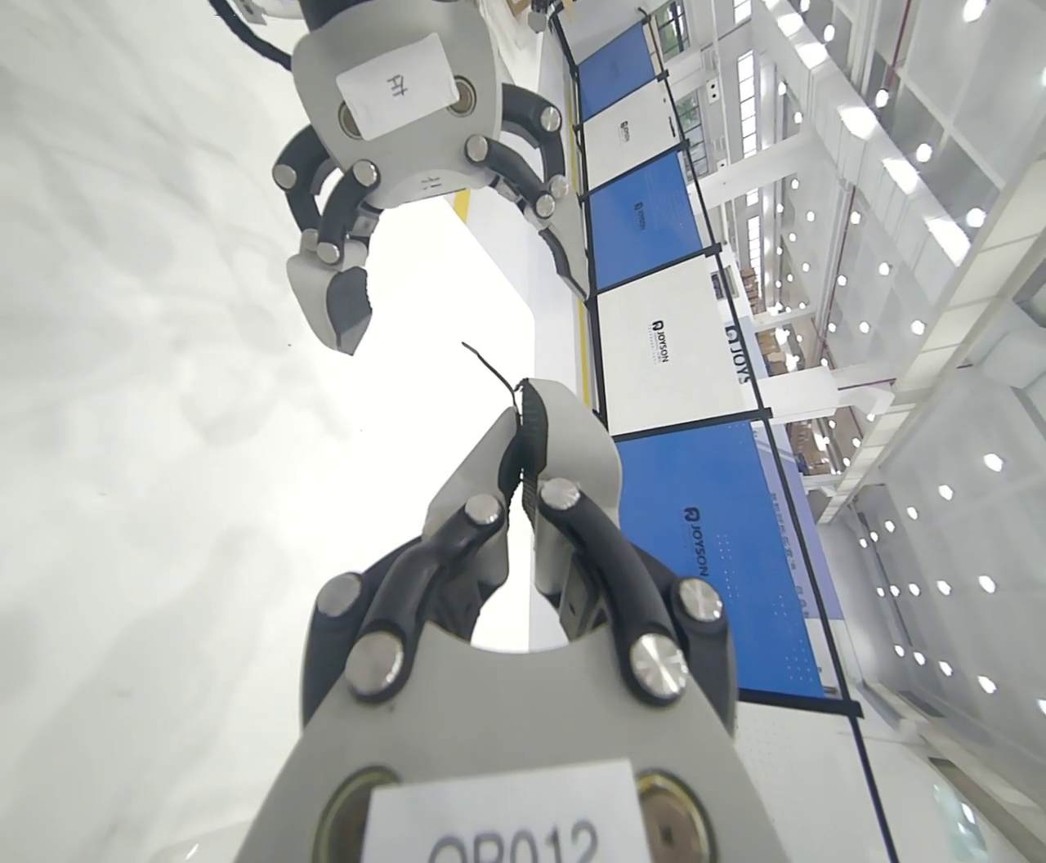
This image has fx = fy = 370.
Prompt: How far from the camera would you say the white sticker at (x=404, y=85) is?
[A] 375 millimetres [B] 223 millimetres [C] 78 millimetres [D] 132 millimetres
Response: D

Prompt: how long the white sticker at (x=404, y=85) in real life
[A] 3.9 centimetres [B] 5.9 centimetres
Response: A

